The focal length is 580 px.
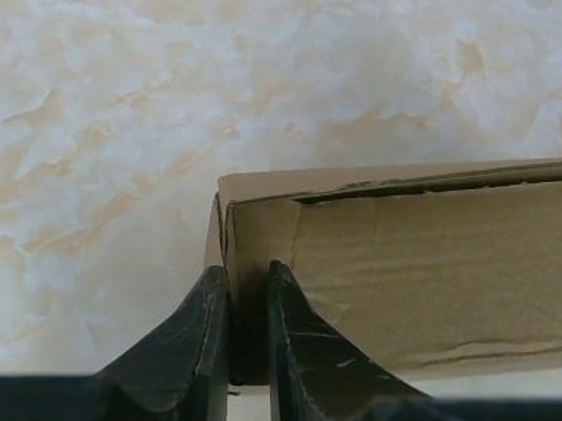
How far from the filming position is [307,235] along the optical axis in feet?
0.470

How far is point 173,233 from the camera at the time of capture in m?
0.240

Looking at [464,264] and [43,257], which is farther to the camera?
[43,257]

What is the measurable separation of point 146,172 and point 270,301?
139mm

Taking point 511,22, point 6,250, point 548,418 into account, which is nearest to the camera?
point 548,418

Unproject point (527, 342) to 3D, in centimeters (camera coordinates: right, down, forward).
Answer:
(6.3, 3.4, 15.0)

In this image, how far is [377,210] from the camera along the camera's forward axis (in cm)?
14.9

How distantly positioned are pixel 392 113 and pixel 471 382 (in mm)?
127

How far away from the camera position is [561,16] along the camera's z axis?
324mm

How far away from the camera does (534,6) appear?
32.3cm

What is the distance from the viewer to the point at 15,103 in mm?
246

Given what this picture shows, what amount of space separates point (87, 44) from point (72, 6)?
2.3cm

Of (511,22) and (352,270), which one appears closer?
(352,270)

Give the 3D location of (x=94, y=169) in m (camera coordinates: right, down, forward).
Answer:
(-0.081, -0.018, 0.243)

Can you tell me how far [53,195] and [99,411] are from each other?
216mm

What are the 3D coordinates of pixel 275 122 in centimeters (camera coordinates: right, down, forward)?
(-0.3, -4.1, 26.7)

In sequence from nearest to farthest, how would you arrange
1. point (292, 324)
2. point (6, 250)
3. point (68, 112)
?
point (292, 324)
point (6, 250)
point (68, 112)

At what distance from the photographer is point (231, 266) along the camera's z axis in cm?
13.6

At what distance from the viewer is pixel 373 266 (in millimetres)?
145

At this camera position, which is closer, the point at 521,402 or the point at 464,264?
the point at 521,402

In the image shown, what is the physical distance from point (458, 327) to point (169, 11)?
20.7 cm

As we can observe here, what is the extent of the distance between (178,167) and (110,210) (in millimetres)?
35

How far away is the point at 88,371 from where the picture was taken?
8.48 inches
